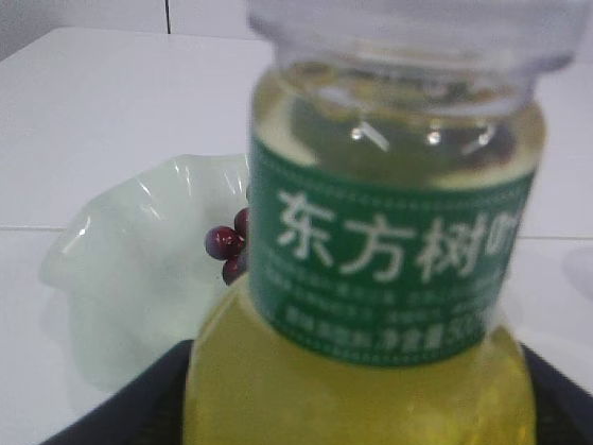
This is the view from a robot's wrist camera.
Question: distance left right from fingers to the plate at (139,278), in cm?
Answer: 11.0 cm left

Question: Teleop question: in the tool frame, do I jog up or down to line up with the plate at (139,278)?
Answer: down

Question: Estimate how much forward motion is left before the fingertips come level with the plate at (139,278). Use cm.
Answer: 15.3 cm

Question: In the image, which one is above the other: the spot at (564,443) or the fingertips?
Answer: the fingertips

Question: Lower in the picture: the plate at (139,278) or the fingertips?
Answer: the fingertips

